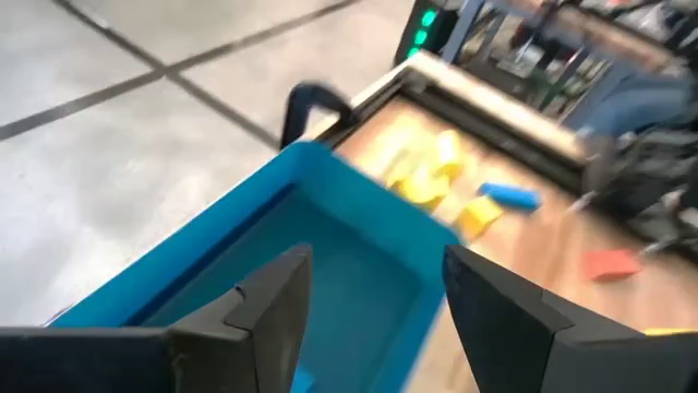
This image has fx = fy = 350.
Measure the straight-line distance from the spot at pixel (557, 138) to the spot at pixel (86, 145).
a. 10 feet b. 5 feet
b
Does the spot at pixel (557, 138) sit beyond the 4 feet mark from the camera?
a. No b. Yes
a
So how far away from us is the spot at pixel (254, 51) in this picture?
a. 7 feet b. 4 feet c. 12 feet d. 20 feet
a
Of the spot at pixel (70, 23) and the spot at pixel (94, 178), which has the smaller depth?
a. the spot at pixel (70, 23) b. the spot at pixel (94, 178)
b
camera to the spot at pixel (86, 145) distance pls
a. 9 feet b. 2 feet c. 1 foot d. 4 feet
d
Can you tell how far the spot at pixel (168, 214) is from the camera?
a. 4 feet b. 9 feet
a
